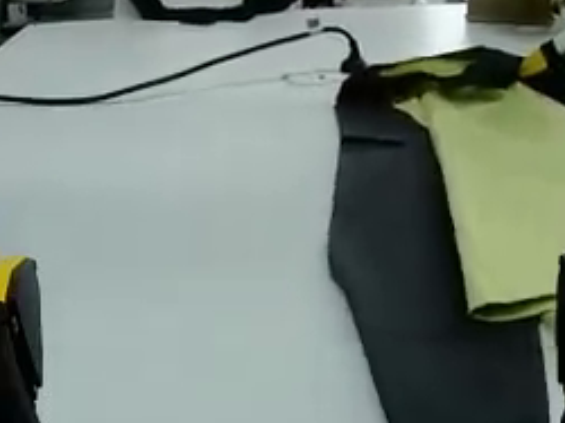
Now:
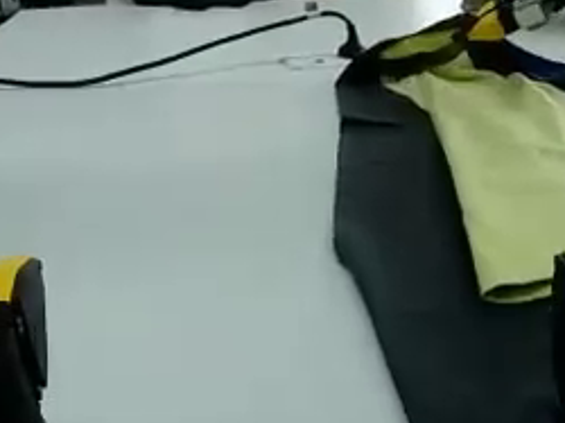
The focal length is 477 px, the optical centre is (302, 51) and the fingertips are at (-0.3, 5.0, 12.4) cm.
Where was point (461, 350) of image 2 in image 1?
[446, 368]
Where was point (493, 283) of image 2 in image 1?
[482, 302]
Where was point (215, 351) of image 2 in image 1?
[209, 366]
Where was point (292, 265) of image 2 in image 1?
[285, 284]
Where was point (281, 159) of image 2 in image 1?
[279, 177]
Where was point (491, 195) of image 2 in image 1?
[485, 213]
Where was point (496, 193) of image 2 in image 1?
[490, 210]
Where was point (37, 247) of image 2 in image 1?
[33, 251]
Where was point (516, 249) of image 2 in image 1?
[506, 268]
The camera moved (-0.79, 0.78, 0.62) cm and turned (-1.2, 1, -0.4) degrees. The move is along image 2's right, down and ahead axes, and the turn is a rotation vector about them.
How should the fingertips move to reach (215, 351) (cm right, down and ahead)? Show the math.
In image 1: (209, 366)
Lens distortion: too large to triangulate
Depth by eye ≈ 15.9 cm
Right of the camera ≈ -3.4 cm
Down from the camera ≈ 11.8 cm
Offset = (right, down, depth) - fingertips = (-3.4, 11.8, 15.9) - (-0.3, 5.0, 12.4) = (-3.1, 6.8, 3.5) cm
Between the fingers? no
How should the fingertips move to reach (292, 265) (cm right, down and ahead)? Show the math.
In image 1: (285, 284)
Lens distortion: large, but it mostly cancels out here
With the camera's turn undone = (285, 284) rotated by (1.2, -1, 0.4) degrees = (275, 272)
Shift in x = 275 - 292 = -17 px
Pixels from centre = 275 - 302 = -27 px
Depth = (focal length * move right - pixels from centre * move ahead) / shift = (477 * (-0.79) - (-27) * 0.62) / (-17) = (-376.83 - (-16.74)) / (-17) = -360.09 / (-17) = 21.2 cm
Right of the camera ≈ -0.5 cm
Down from the camera ≈ 10.2 cm
Offset = (right, down, depth) - fingertips = (-0.5, 10.2, 21.2) - (-0.3, 5.0, 12.4) = (-0.2, 5.2, 8.8) cm
Between the fingers? no
